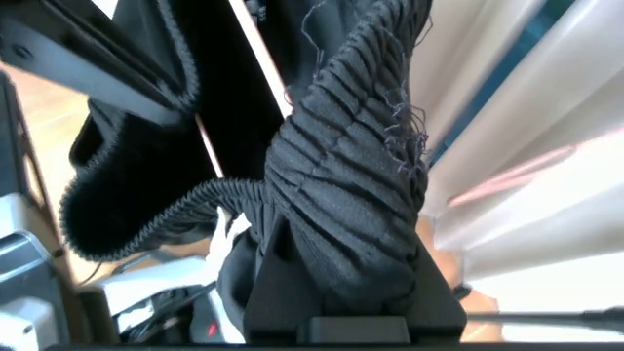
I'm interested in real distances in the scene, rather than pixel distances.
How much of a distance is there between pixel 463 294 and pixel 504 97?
0.805 m

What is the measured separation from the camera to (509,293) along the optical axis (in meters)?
1.109

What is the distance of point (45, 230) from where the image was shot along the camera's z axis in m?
0.361

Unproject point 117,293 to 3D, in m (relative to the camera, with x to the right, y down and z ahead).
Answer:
(-0.555, 0.339, 0.895)

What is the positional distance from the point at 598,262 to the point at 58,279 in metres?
0.959

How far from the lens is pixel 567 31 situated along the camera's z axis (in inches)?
18.55

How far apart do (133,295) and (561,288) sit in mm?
1187

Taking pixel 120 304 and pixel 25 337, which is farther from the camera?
pixel 120 304

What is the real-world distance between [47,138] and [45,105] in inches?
7.47

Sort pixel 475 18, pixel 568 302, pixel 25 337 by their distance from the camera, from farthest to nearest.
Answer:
1. pixel 568 302
2. pixel 475 18
3. pixel 25 337

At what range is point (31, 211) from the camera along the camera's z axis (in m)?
0.354

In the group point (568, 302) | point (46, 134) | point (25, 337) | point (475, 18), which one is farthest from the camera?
point (46, 134)

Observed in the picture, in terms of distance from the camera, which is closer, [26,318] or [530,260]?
[26,318]

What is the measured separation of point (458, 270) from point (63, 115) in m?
1.799

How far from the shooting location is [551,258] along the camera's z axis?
0.791m

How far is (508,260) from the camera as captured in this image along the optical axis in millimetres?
951

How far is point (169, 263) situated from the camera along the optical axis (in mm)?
938

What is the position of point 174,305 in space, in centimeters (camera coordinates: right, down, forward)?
(-39.1, 37.2, 89.6)

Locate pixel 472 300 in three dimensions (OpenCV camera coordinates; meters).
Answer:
(0.591, 0.454, 1.135)

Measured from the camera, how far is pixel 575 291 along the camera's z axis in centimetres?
77.5

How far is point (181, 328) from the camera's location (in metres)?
0.875

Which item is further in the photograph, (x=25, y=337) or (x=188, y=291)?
(x=188, y=291)

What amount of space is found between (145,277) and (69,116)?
37.77 inches
